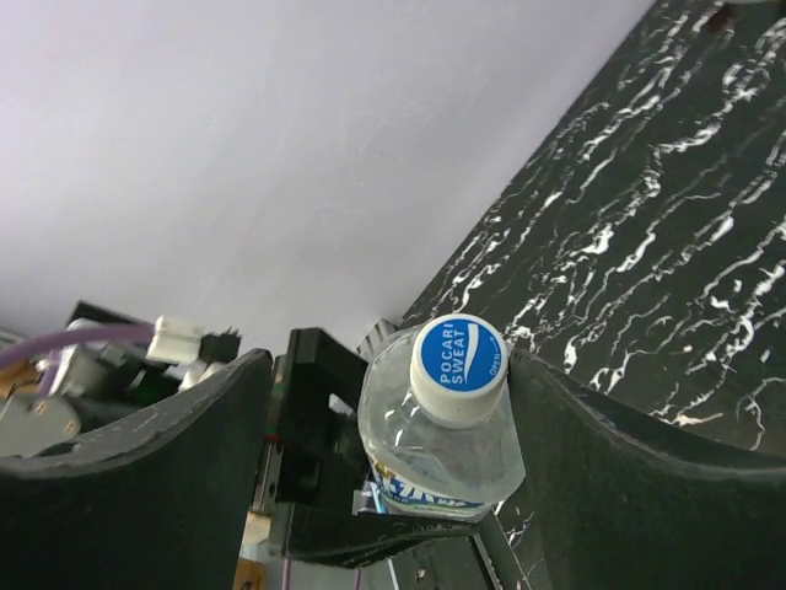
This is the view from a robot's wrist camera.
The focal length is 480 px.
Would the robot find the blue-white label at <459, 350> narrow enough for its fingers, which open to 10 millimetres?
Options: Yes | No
No
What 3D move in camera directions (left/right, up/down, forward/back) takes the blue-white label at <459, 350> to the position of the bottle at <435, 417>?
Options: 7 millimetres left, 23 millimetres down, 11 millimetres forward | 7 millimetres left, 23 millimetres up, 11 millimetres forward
7 millimetres left, 23 millimetres down, 11 millimetres forward
